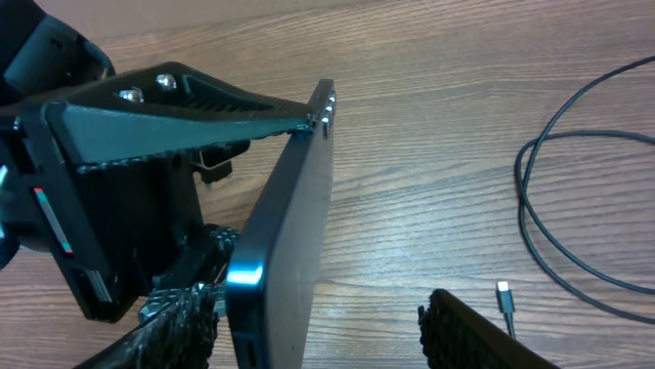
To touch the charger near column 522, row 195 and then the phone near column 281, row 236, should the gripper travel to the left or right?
left
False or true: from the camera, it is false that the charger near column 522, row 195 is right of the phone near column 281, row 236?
false
